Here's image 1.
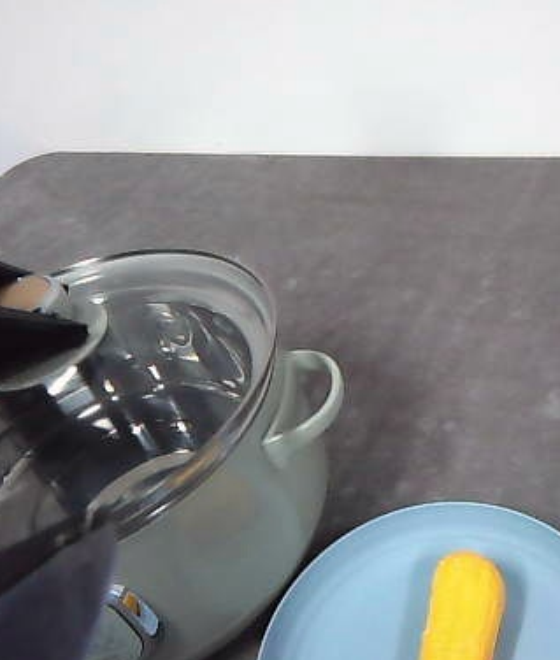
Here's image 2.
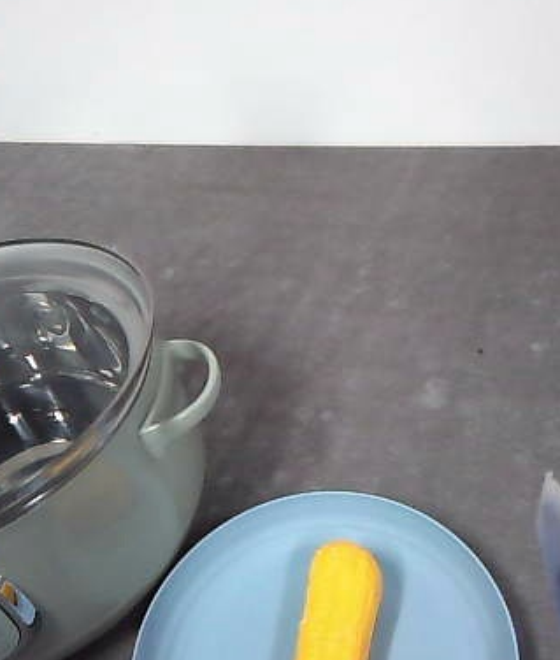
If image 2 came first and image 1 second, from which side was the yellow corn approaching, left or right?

Left.

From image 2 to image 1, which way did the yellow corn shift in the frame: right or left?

Right.

